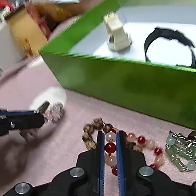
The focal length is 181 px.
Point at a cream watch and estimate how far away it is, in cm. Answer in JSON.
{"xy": [118, 35], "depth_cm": 26.2}
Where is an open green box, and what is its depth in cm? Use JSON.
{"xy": [173, 88], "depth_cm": 13.2}
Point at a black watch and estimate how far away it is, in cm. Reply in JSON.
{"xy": [170, 47], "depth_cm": 25.7}
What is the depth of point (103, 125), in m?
0.196
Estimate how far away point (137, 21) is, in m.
0.350
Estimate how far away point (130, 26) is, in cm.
35.1
